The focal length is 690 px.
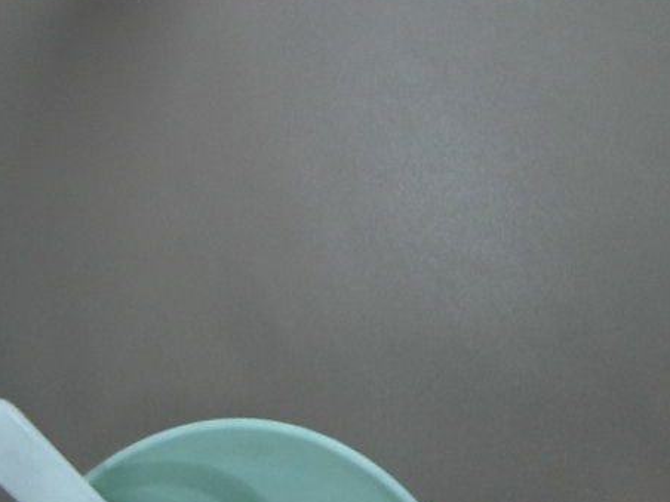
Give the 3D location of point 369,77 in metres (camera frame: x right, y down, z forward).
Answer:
(0.017, -0.085, 0.338)

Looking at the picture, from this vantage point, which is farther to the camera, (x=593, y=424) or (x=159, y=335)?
(x=159, y=335)

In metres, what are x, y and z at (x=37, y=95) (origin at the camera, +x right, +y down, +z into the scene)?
(-0.157, -0.082, 0.352)

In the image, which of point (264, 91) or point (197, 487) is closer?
point (197, 487)

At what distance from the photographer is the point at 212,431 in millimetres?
204

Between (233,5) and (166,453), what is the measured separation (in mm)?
258

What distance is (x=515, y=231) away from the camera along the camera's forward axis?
290 millimetres

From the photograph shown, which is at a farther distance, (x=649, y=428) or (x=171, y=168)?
(x=171, y=168)

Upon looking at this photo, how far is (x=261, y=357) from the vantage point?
0.271 metres

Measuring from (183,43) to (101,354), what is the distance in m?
0.175

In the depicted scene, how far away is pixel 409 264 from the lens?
0.941 feet

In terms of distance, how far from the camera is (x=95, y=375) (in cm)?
27.3

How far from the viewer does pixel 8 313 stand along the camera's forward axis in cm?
29.0

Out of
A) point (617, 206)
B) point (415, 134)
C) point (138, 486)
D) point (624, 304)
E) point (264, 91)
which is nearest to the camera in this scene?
point (138, 486)

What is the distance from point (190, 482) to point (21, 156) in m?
0.203

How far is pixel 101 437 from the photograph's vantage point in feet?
0.853

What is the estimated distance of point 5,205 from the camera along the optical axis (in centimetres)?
31.9

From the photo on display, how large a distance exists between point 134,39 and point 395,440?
0.830 feet

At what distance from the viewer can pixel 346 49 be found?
1.143 ft

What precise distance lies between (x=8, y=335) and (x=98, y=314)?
0.041 meters

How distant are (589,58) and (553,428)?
179 mm

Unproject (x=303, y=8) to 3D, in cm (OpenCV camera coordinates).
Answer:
(-1.7, -12.9, 36.6)

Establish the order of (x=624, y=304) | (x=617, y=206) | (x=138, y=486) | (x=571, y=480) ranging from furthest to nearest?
(x=617, y=206)
(x=624, y=304)
(x=571, y=480)
(x=138, y=486)
